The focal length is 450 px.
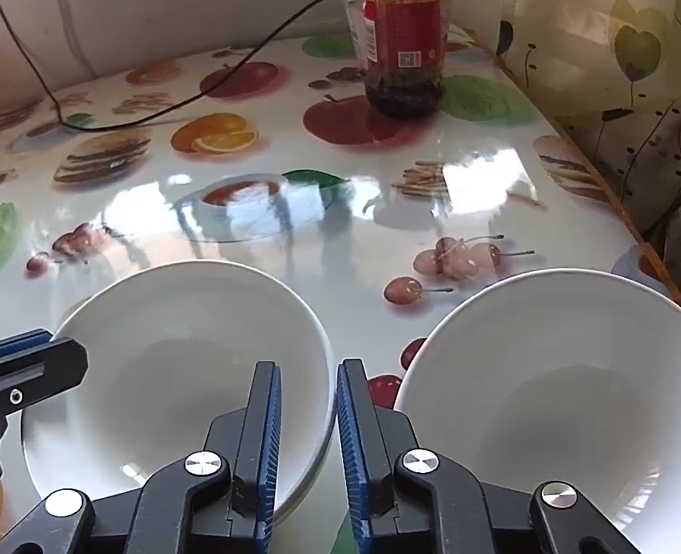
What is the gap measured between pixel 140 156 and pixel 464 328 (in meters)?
0.310

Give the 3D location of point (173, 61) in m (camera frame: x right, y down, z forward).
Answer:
(-0.203, -0.267, 0.489)

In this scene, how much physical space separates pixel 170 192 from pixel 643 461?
0.314 meters

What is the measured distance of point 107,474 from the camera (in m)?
0.135

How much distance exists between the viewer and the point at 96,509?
0.065 metres

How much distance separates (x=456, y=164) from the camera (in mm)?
295

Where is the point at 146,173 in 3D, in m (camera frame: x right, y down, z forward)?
(-0.150, -0.080, 0.323)

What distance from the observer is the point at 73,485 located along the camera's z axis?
0.401 ft

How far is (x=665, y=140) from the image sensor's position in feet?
1.124

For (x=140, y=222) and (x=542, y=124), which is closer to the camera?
(x=140, y=222)

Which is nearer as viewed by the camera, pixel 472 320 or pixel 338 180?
pixel 472 320

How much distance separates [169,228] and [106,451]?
0.167m

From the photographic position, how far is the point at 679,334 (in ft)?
0.388

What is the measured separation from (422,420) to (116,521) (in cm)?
8.9

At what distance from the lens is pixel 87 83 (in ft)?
1.596

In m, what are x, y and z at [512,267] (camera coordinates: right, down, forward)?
(0.093, -0.005, 0.231)

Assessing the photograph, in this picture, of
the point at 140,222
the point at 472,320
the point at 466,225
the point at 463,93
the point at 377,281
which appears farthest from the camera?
the point at 463,93

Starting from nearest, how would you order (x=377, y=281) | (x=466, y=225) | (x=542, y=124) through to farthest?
1. (x=377, y=281)
2. (x=466, y=225)
3. (x=542, y=124)

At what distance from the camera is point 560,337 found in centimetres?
13.9

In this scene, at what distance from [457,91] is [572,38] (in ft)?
0.470

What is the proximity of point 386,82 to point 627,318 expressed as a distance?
25.9cm

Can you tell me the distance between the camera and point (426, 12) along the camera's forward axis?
0.914 feet

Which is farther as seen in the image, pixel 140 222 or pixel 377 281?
pixel 140 222
